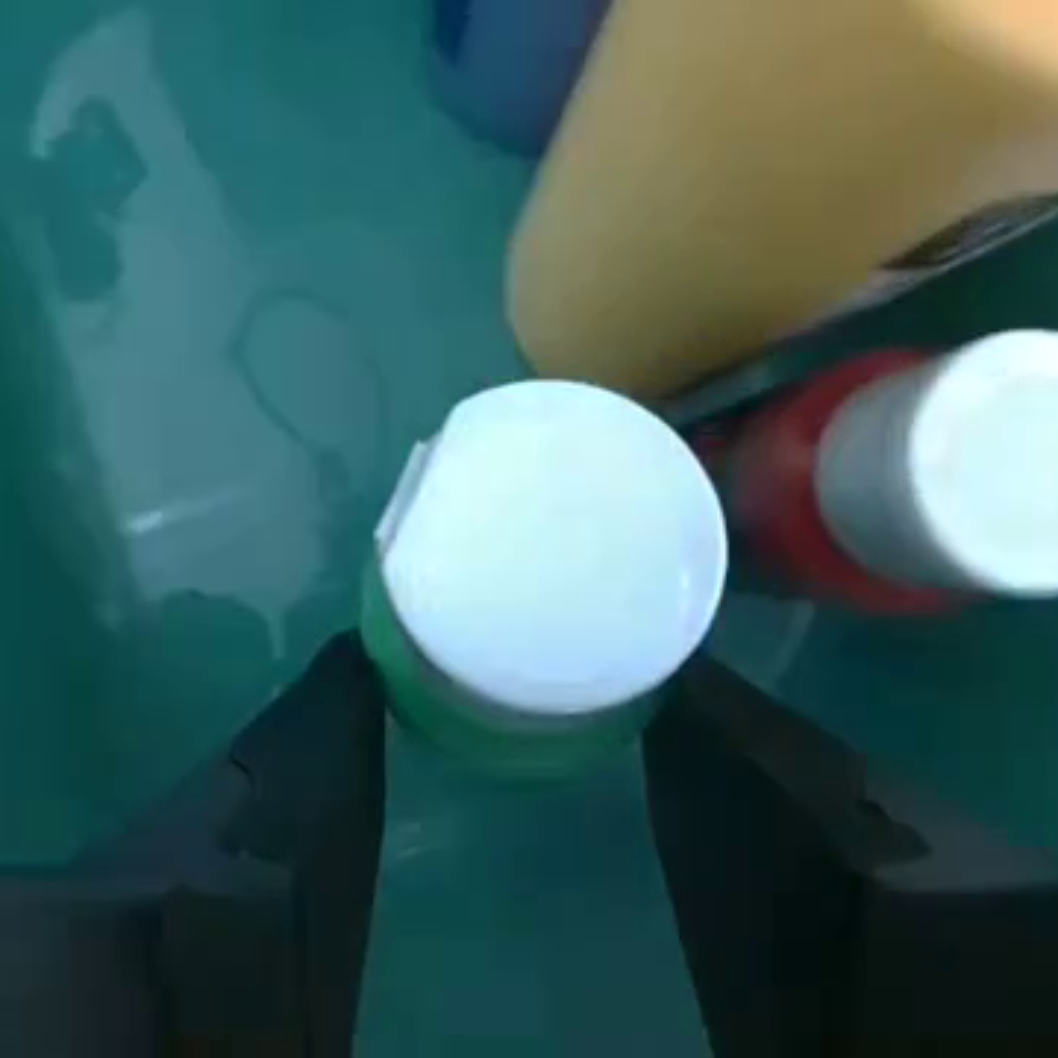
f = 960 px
Prompt: Does the small green white-capped paint bottle stretch wider than 1.1 cm?
A) No
B) Yes
Response: B

Prompt: Nearer to camera: the small green white-capped paint bottle, or the teal plastic tub at <80, 236>?
A) the teal plastic tub
B) the small green white-capped paint bottle
Response: B

Prompt: how far away is the small green white-capped paint bottle at <545, 577> from the teal plastic tub at <80, 236>
A) 89.8 cm
B) 27.7 cm
C) 49.8 cm
D) 15.4 cm
Response: D

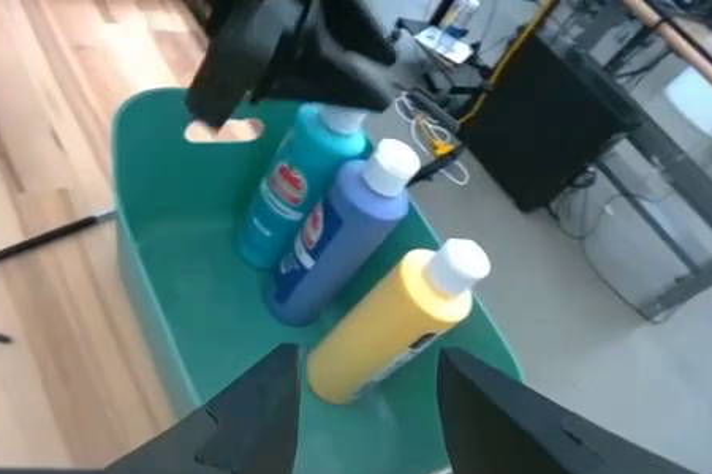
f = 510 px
Prompt: Does the yellow bottle stretch wider than 6.5 cm?
A) No
B) Yes
Response: A

Prompt: how far away is the yellow bottle at <418, 302> from the white bottle cap at <340, 117>
A) 12.5 cm
B) 27.1 cm
Response: A

